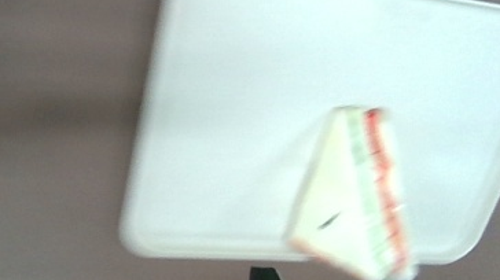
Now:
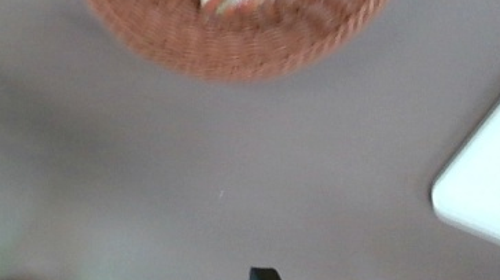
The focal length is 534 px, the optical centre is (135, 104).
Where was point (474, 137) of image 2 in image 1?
[142, 160]
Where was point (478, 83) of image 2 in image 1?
[112, 98]
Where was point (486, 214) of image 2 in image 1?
[201, 236]
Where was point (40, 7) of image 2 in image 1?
out of view
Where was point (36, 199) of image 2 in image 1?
out of view
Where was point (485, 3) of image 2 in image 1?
[69, 7]
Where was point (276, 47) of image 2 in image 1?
out of view
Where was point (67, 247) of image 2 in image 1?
out of view
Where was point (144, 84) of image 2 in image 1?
out of view
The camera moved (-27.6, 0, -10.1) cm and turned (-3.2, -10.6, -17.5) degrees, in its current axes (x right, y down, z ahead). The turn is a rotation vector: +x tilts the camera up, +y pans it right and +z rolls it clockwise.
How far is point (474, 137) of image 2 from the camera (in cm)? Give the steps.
Same point in image 1: (142, 160)
Lens distortion: small
With the camera's turn undone = (142, 160) rotated by (3.2, 10.6, 17.5) degrees = (227, 146)
Shift in x = 227 − 474 = -247 px
Pixels from centre = 227 − 135 = 92 px
Depth = (focal length × move right − pixels from centre × move ahead) ÷ shift = (534 × (-27.6) − 92 × (-10.1)) ÷ (-247) = (-14738.4 − (-929.2)) ÷ (-247) = -13809.2 ÷ (-247) = 55.9 cm
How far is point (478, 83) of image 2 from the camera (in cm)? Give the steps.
Same point in image 1: (112, 98)
Lens distortion: small
With the camera's turn undone = (112, 98) rotated by (3.2, 10.6, 17.5) degrees = (217, 77)
Shift in x = 217 − 478 = -261 px
Pixels from centre = 217 − 135 = 82 px
Depth = (focal length × move right − pixels from centre × move ahead) ÷ shift = (534 × (-27.6) − 82 × (-10.1)) ÷ (-261) = (-14738.4 − (-828.2)) ÷ (-261) = -13910.2 ÷ (-261) = 53.3 cm
